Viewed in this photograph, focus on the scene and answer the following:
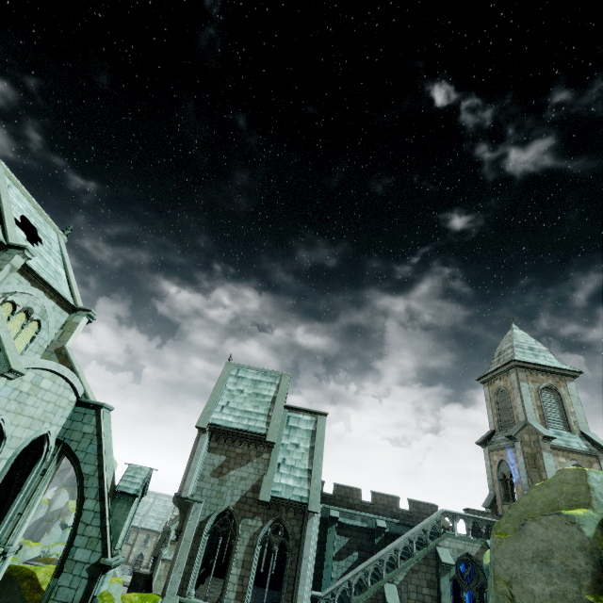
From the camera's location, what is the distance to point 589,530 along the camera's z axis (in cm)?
911

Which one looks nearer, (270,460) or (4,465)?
(4,465)

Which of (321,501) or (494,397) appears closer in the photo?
(321,501)

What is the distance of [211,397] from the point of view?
72.9ft

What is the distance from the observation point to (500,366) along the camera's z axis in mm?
30219

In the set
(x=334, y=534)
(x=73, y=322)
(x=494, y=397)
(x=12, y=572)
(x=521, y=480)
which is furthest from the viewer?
(x=494, y=397)

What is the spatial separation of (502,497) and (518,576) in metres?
18.0

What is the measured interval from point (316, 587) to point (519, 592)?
14687mm

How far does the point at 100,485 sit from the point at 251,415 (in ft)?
30.9

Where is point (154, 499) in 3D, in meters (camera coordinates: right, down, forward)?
(-32.89, 44.53, 67.69)

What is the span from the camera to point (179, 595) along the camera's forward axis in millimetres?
16359

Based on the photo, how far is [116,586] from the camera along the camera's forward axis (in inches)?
527

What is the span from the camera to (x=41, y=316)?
1692 cm

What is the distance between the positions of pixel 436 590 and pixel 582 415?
57.8 ft

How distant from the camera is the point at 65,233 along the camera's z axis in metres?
23.1

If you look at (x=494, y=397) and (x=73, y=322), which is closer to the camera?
(x=73, y=322)

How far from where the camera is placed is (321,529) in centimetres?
2084

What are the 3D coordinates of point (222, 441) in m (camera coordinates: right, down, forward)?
(-5.35, 9.51, 20.48)

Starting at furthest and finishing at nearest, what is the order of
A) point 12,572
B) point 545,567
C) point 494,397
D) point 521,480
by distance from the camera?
1. point 494,397
2. point 521,480
3. point 12,572
4. point 545,567

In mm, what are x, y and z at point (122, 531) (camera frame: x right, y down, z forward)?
(-8221, 10607, 13883)

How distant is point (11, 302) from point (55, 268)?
4.50m

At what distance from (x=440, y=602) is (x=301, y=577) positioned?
8043 mm

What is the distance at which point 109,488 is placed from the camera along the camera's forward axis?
14453 millimetres
